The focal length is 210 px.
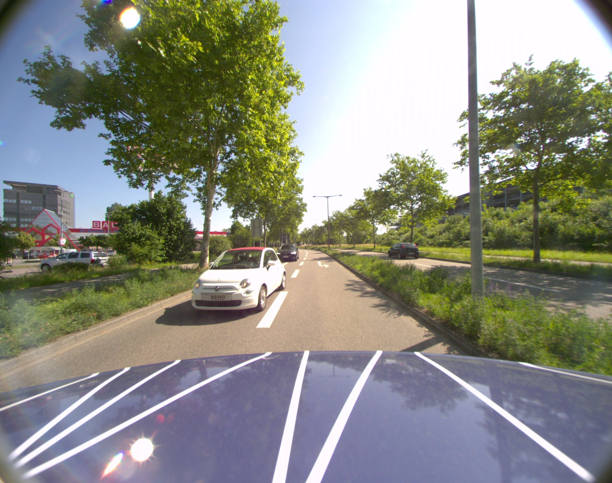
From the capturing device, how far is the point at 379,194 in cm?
2557

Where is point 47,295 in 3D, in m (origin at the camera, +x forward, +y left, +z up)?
(8.07, 9.77, -1.92)

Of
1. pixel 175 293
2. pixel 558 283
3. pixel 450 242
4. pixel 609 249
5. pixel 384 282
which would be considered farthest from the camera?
pixel 450 242

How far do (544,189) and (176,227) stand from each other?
27633 mm

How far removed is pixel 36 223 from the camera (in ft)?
224

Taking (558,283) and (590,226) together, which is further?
(590,226)

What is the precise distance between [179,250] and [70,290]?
34.6 ft

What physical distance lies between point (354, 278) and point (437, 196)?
18.8m

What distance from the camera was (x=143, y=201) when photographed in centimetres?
1957

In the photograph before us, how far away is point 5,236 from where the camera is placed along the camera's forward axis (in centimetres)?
918

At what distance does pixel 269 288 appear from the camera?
5.66 m

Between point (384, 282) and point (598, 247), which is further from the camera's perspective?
point (598, 247)

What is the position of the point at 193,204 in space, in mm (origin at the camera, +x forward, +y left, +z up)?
(14736, 7766, 2734)

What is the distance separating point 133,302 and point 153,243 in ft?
48.5

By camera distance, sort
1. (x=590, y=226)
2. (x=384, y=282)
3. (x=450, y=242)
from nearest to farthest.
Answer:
(x=384, y=282)
(x=590, y=226)
(x=450, y=242)

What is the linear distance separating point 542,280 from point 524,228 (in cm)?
2279

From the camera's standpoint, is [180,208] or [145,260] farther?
[180,208]

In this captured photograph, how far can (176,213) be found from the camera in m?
19.5

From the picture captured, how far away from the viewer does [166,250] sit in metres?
19.4

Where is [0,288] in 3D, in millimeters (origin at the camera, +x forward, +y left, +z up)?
(9129, 13047, -1892)

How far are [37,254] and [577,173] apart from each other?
64.8 metres

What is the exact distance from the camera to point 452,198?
73.0 feet

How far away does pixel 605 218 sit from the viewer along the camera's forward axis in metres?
18.5
